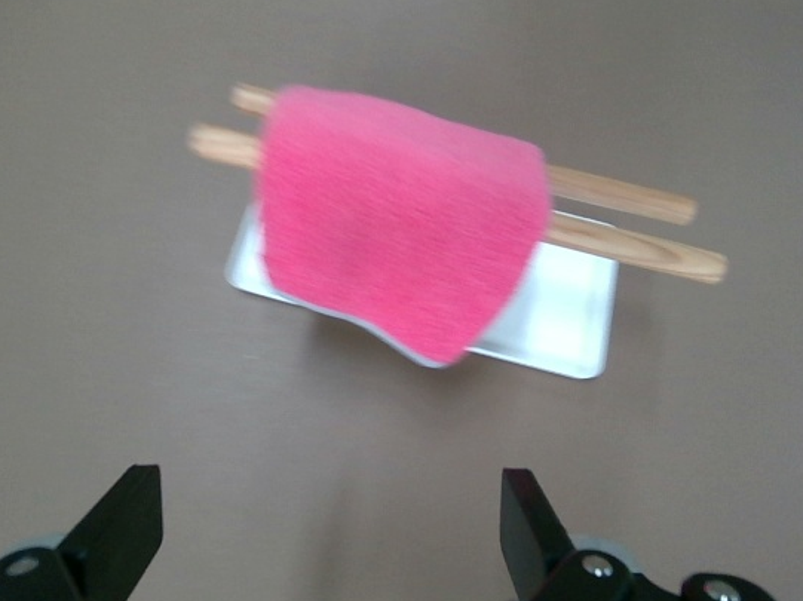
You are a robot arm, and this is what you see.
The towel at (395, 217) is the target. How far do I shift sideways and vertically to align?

right by 0.021 m; up by 0.073 m

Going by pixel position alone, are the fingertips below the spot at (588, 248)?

yes

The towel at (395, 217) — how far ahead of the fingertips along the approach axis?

roughly 0.080 m

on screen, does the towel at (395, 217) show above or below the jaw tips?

above

